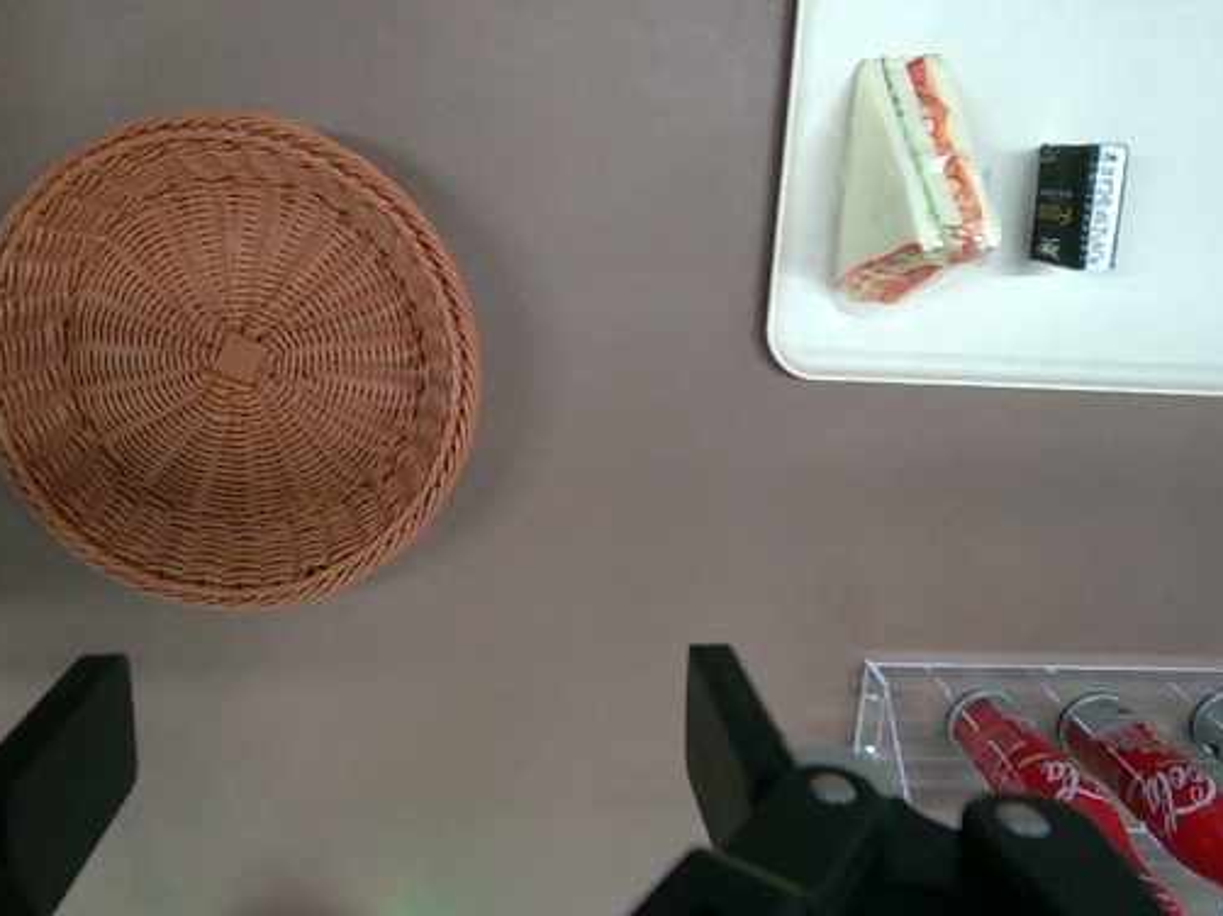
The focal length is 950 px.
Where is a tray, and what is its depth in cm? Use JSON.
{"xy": [1175, 62], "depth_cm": 58.0}
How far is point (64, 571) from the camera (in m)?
0.62
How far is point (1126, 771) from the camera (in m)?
0.61
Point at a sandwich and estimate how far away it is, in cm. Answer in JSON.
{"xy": [919, 220], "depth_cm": 49.6}
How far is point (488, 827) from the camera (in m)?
0.67
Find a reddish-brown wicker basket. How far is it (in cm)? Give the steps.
Location: (222, 337)
Edge pixels: (224, 115), (224, 605)
Apparent span = 605 - 115 = 490 px
Actual span ≈ 28.9 cm
Distance from the camera = focal length · actual span / apparent span = 950 · 28.9 / 490 = 56.0 cm
